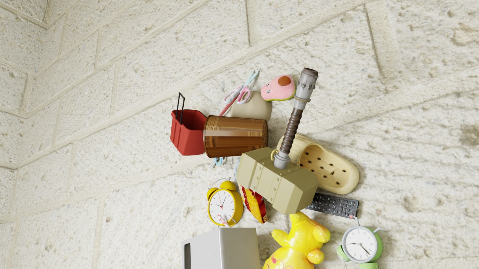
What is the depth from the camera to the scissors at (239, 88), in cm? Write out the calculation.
Edges: (224, 102), (259, 71)
True span across the view ≈ 15.4 cm
Span in the image = √((259 − 224)² + (102 − 71)²) = 47 px
Focal length ≈ 340 px
Depth = focal length × true span ÷ span in the image = 340 × 15.4 ÷ 47 = 111.4 cm
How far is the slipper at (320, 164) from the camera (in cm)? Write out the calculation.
Edges: (290, 148), (356, 186)
True span across the view ≈ 19.7 cm
Span in the image = √((356 − 290)² + (186 − 148)²) = 76 px
Depth = focal length × true span ÷ span in the image = 340 × 19.7 ÷ 76 = 88.1 cm
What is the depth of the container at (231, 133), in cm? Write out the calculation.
Edges: (203, 136), (268, 136)
True span across the view ≈ 19.3 cm
Span in the image = 268 − 203 = 65 px
Depth = focal length × true span ÷ span in the image = 340 × 19.3 ÷ 65 = 101.0 cm
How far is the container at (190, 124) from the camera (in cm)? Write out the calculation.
Edges: (183, 96), (181, 154)
True span across the view ≈ 19.8 cm
Span in the image = √((183 − 181)² + (154 − 96)²) = 58 px
Depth = focal length × true span ÷ span in the image = 340 × 19.8 ÷ 58 = 116.1 cm
